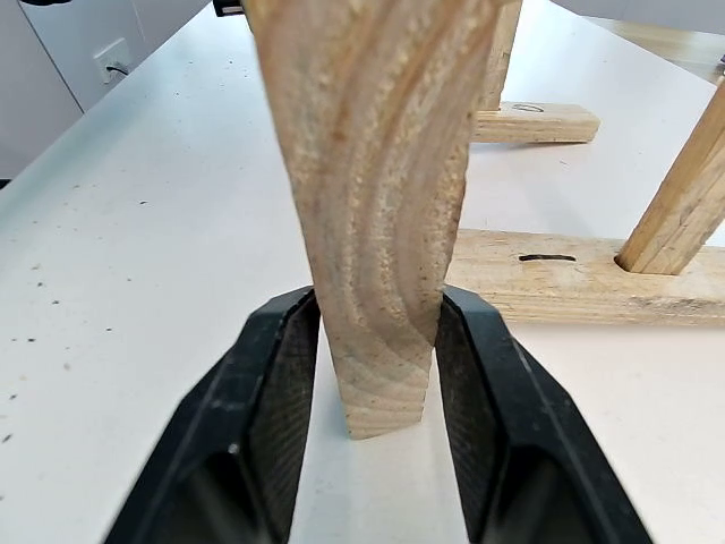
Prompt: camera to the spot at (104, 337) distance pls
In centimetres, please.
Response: 14.0 centimetres

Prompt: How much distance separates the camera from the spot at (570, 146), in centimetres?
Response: 26.7 centimetres

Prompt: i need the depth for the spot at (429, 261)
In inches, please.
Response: 2.9 inches

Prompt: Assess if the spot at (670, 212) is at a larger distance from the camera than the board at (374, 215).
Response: yes

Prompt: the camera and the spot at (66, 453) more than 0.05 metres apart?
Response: yes

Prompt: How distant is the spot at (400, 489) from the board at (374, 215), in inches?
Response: 3.4 inches

